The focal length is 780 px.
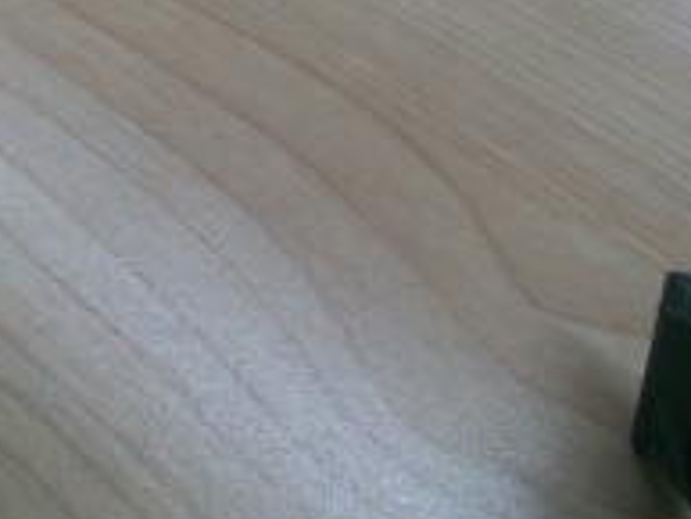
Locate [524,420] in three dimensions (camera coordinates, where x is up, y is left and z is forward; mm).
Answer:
(-20, -22, 104)

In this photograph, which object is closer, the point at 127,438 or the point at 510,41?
the point at 127,438

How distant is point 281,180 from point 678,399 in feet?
0.18

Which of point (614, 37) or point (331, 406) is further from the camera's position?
point (614, 37)

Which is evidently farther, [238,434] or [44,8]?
[44,8]

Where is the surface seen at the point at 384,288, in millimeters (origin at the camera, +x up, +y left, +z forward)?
(-4, -5, 109)

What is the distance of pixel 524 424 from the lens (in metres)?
0.10

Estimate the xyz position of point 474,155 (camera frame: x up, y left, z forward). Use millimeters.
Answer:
(15, -18, 121)

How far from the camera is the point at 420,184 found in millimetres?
117

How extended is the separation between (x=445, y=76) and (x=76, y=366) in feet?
0.23

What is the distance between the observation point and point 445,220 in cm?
11.5

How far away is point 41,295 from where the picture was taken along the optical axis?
0.10 m

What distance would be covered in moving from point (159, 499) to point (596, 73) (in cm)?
9.3

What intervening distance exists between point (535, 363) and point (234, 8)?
7.1 centimetres

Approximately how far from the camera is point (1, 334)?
9.6 centimetres

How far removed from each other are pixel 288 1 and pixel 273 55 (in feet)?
0.04

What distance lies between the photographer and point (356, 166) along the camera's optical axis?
0.382 feet

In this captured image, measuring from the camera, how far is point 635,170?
0.12 meters

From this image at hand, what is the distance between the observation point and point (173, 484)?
0.09 meters

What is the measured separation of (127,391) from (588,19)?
0.314ft

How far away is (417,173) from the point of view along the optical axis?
0.12 meters
